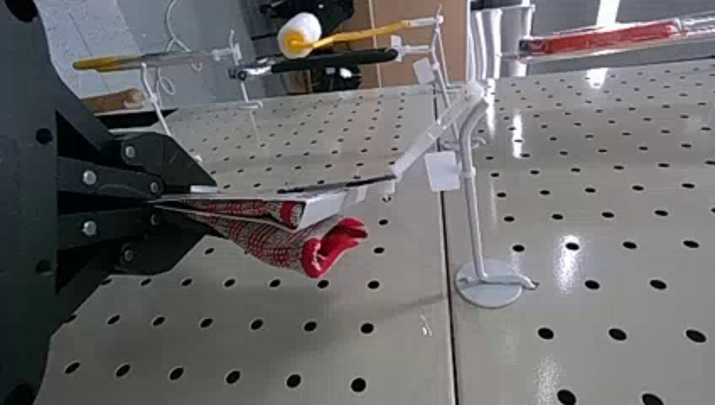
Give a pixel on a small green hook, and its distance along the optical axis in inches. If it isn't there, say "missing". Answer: missing
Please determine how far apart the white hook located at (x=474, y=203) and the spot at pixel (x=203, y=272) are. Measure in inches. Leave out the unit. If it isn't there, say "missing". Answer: 6.7
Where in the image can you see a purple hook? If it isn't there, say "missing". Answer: missing
